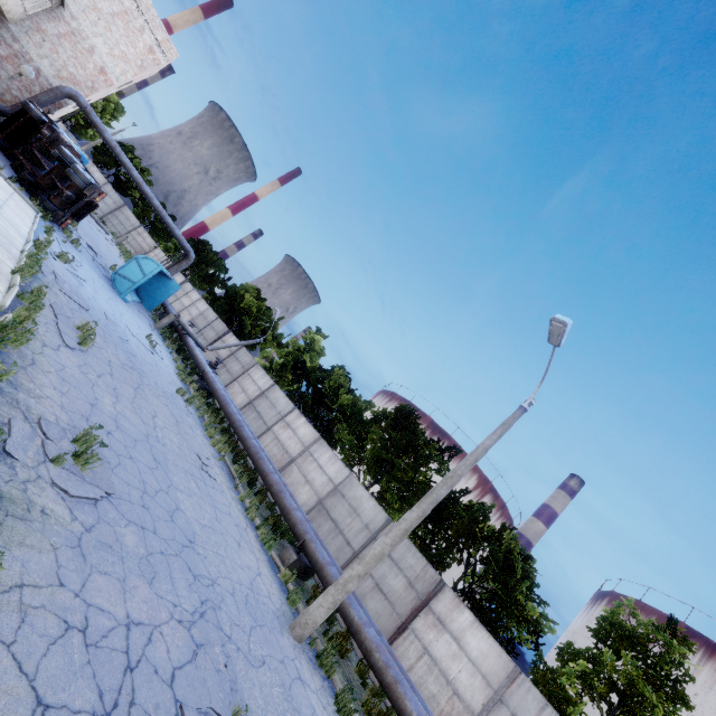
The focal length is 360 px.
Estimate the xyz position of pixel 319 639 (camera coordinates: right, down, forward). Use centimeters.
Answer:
(-107, 777, 989)

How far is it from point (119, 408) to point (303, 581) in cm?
851

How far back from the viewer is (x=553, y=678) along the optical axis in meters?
11.3

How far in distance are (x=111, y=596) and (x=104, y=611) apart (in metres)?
0.26

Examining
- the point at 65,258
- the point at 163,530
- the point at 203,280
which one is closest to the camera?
the point at 163,530

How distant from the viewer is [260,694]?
223 inches

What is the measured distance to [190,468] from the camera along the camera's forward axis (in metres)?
10.4

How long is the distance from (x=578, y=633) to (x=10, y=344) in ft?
306

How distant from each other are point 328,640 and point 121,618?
7675 mm

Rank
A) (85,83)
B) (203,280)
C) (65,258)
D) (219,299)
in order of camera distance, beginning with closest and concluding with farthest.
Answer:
(65,258) → (85,83) → (219,299) → (203,280)

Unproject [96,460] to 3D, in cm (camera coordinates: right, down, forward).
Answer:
(-422, 165, 578)

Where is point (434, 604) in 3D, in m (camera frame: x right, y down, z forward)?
(2.61, 8.39, 12.17)

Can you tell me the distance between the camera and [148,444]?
8.86 metres

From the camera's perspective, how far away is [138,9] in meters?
23.0

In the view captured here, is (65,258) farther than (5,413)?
Yes

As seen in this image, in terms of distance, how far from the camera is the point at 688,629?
55250 millimetres

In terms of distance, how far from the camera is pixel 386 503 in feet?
56.3

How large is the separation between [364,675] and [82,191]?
2331cm

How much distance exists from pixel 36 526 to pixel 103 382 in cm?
579

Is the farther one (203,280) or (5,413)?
(203,280)

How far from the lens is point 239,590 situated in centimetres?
773

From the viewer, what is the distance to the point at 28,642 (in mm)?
3254
